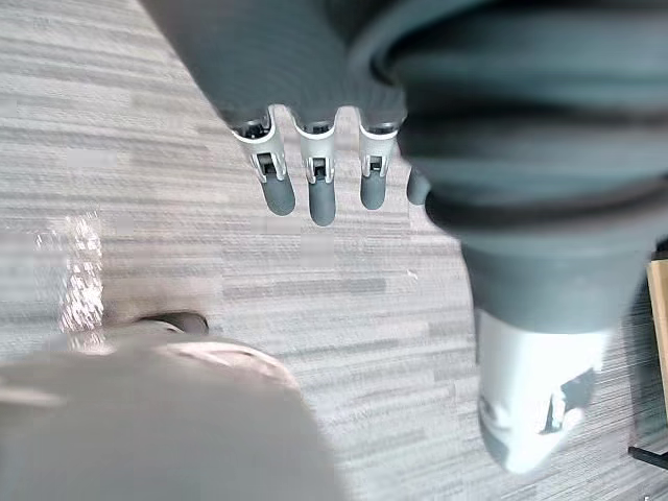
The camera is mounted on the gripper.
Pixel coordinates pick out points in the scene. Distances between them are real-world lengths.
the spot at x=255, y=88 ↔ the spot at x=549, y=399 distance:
4.0 inches.
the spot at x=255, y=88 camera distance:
3.2 inches.
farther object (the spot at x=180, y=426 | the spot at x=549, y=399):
The spot at x=180, y=426.
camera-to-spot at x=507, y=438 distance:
3.2 inches.
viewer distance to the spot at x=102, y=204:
19.0 inches.
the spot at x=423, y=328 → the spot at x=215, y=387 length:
22.4 inches.
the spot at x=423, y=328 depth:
27.3 inches.
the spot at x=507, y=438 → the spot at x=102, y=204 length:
23.1 inches.
